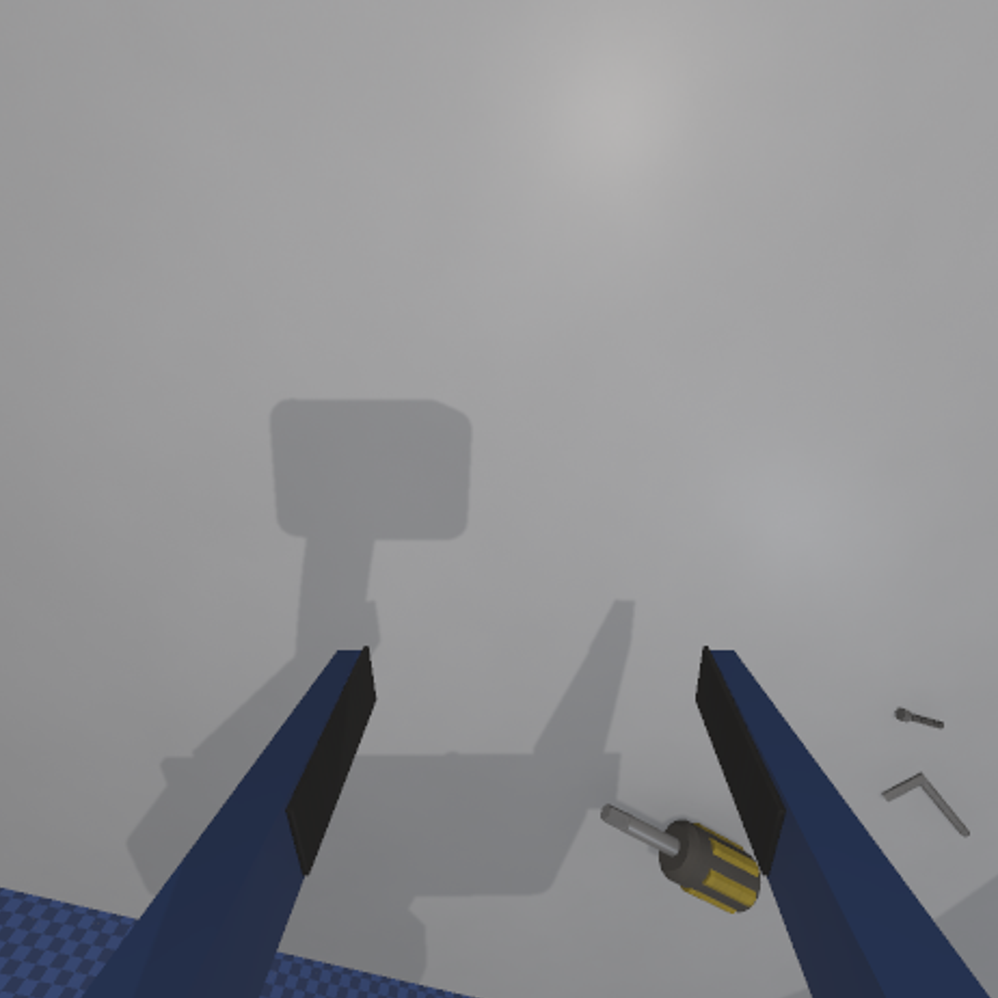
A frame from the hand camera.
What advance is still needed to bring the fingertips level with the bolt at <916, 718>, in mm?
about 60 millimetres

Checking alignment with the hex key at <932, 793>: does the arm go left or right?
right

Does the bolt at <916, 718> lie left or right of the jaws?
right

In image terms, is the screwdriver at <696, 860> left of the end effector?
no

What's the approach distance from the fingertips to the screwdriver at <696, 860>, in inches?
about 1.6 inches

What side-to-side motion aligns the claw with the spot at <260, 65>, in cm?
6.2 centimetres left

